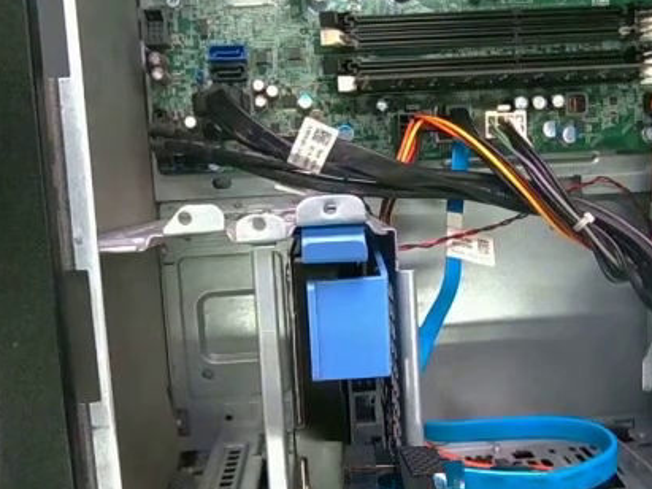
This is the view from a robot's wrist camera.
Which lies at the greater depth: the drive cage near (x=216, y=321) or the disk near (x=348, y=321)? the drive cage
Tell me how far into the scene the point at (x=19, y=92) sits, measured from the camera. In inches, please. 5.5 inches
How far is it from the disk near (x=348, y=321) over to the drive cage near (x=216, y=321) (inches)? 6.5 inches
